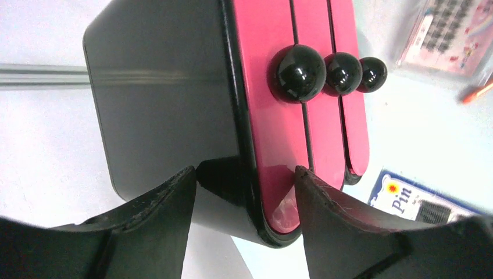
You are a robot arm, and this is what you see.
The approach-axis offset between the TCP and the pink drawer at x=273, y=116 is 0.4 inches.
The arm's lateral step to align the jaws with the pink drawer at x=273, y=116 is 0.6 inches right.
